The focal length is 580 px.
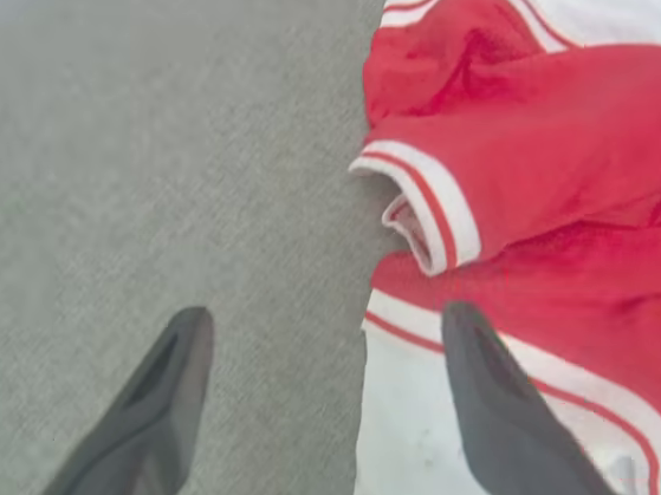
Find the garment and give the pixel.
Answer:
(640, 227)

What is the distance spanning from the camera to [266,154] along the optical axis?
0.911ft

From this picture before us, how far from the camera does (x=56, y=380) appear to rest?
10.08 inches

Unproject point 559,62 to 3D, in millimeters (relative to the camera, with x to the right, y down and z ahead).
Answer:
(86, -69, 215)

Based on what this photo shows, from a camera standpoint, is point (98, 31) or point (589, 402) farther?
point (98, 31)

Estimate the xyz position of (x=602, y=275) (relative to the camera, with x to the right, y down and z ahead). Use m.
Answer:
(0.096, 0.010, 0.199)

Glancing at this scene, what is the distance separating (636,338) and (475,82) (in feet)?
0.392

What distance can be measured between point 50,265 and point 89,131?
7.2cm

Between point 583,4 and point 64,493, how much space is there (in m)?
0.294

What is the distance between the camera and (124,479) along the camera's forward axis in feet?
0.234

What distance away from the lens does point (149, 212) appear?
0.277 metres

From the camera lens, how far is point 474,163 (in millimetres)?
189

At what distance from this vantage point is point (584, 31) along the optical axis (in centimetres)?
26.4

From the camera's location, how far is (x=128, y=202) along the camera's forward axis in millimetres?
281

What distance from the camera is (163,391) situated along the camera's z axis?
0.279 ft

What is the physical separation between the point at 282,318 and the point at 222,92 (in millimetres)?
121

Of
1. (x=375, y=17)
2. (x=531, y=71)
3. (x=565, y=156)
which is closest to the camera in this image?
(x=565, y=156)
